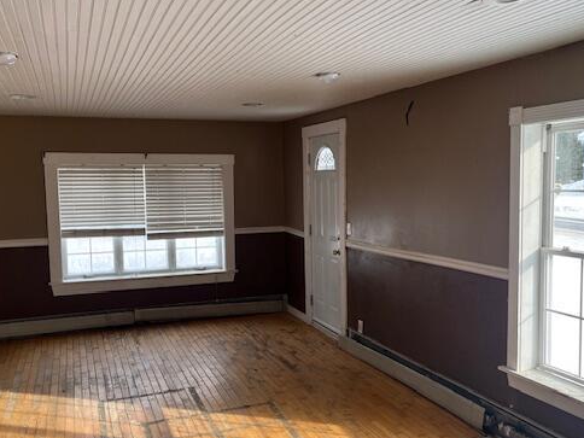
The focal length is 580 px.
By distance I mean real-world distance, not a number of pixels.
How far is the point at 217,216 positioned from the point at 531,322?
4459mm

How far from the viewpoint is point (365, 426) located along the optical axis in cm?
395

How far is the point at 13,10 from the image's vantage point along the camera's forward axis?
251cm

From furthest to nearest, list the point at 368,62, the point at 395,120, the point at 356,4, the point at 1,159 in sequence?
the point at 1,159
the point at 395,120
the point at 368,62
the point at 356,4

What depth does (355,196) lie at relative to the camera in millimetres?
5589

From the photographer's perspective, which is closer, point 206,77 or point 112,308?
point 206,77

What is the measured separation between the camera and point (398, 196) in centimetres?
489

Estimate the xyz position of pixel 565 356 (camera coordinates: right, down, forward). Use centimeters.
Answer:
(165, 83, 346)

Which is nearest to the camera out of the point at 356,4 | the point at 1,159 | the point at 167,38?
the point at 356,4

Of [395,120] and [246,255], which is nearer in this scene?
[395,120]

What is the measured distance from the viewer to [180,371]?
5215 millimetres

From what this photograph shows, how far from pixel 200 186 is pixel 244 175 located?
1.86 feet

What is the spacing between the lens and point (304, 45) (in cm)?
318

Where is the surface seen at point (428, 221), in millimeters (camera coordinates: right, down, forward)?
(1060, 19, 4506)

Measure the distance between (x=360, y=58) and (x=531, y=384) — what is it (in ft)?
7.28

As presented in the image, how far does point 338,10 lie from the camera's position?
2556 millimetres

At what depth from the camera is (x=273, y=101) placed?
5.43 metres

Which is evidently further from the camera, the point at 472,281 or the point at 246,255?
the point at 246,255

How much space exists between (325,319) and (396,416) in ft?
7.86

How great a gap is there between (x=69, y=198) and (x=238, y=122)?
217 centimetres

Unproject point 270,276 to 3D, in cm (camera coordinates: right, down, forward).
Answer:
(-27, 75, 752)

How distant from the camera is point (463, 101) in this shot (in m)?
4.08

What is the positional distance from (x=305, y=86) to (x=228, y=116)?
2.34 meters
